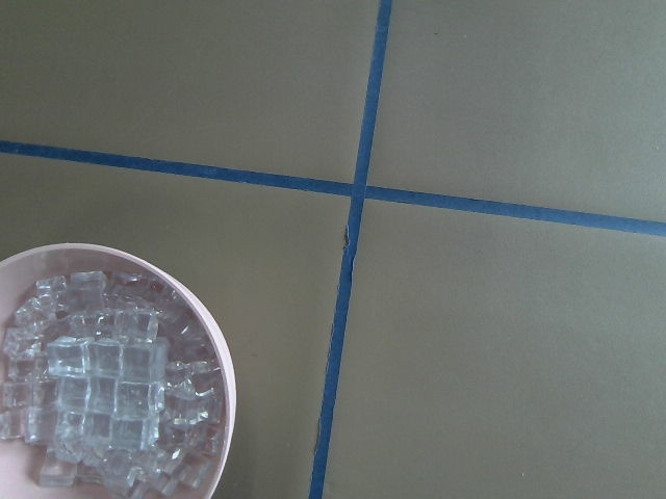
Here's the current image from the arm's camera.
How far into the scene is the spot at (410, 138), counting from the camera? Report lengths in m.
Around 0.38 m.
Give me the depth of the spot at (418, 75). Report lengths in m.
It's roughly 0.38 m from the lens.
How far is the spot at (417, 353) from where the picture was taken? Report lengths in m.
Approximately 0.37 m.
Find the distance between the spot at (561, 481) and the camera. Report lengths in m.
0.36 m from the camera.
